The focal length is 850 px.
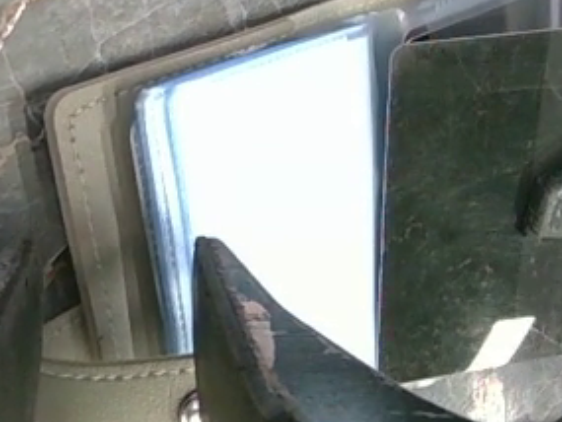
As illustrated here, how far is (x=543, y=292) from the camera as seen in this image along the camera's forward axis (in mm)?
222

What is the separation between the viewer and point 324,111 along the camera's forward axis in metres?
0.179

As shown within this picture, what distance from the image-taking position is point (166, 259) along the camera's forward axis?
0.515ft

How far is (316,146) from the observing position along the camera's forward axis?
0.179 m

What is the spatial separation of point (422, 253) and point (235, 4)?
7.5 centimetres

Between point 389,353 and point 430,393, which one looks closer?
point 389,353

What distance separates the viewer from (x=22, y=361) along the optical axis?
4.62 inches

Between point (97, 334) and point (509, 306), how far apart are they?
109 mm

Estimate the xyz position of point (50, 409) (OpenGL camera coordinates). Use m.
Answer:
(-0.041, -0.035, -0.148)

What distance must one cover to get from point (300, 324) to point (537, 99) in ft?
0.383

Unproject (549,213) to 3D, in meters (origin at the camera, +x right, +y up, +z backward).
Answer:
(0.059, 0.000, -0.206)

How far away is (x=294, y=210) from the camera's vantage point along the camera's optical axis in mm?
178

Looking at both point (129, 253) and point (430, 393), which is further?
point (430, 393)

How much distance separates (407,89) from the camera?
19.4 centimetres

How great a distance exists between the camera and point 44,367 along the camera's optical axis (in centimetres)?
14.8

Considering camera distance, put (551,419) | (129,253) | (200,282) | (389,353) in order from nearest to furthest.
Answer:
(200,282), (129,253), (389,353), (551,419)

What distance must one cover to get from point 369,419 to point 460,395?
0.614 ft

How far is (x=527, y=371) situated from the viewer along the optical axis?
28.2cm

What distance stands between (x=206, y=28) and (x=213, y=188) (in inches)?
1.25

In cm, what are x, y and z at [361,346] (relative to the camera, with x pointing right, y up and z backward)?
(1.8, -3.1, -20.6)

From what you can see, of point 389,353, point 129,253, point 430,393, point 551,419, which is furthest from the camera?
point 551,419

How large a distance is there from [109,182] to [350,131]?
5.9cm

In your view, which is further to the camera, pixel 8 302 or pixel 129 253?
pixel 129 253
